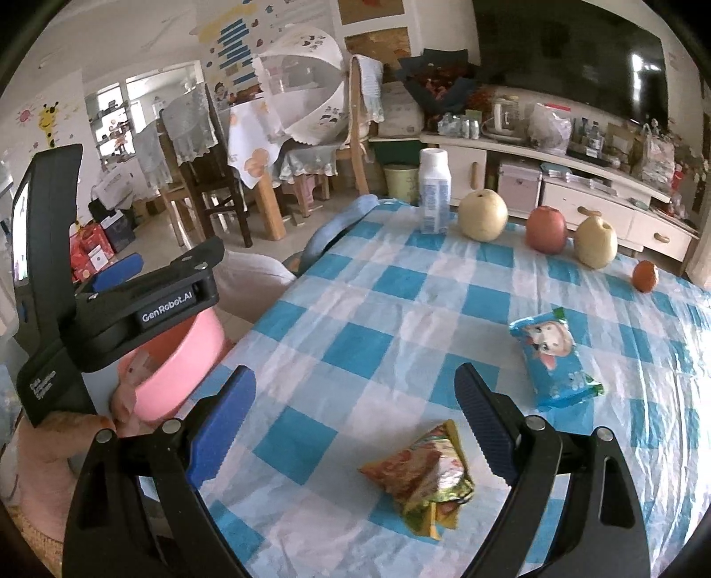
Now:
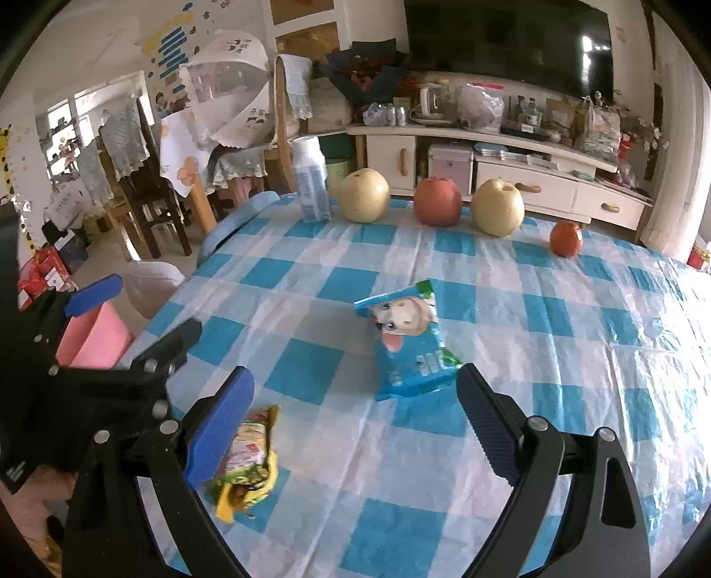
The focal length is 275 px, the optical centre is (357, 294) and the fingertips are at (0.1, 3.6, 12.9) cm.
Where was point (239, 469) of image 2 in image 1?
[449, 486]
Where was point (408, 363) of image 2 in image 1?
[563, 379]
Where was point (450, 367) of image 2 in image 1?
[590, 384]
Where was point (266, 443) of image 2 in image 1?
[460, 458]
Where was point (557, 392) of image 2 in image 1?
[645, 407]
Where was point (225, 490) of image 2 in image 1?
[432, 508]
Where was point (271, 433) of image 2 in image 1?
[461, 448]
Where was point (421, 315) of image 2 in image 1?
[564, 338]
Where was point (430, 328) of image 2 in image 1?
[573, 351]
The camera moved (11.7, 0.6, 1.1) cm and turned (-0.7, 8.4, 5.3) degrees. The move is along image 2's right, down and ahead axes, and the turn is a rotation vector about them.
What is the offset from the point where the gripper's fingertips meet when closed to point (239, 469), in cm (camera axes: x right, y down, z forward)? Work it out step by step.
Same point in image 1: (449, 486)
Lens distortion: too large to triangulate
Depth by eye: about 12.8 cm
Right of the camera: about -7.1 cm
Down from the camera: about 10.5 cm
Offset = (right, down, depth) - fingertips = (-7.1, 10.5, 12.8) - (0.1, 3.6, 12.9) = (-7.2, 6.9, -0.1) cm
If I closed now, would that point be between the fingertips? no
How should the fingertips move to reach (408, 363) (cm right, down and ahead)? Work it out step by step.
Same point in image 1: (563, 379)
Lens distortion: too large to triangulate
Depth by eye: about 19.1 cm
Right of the camera = (x - centre x) * depth / focal length = (408 - 357) * 19.1 / 275 = 3.5 cm
Down from the camera = (y - centre y) * depth / focal length = (363 - 294) * 19.1 / 275 = 4.8 cm
Offset = (right, down, depth) - fingertips = (3.5, 4.8, 19.1) - (0.1, 3.6, 12.9) = (3.4, 1.2, 6.2) cm
If I closed now, would that point be between the fingertips? no
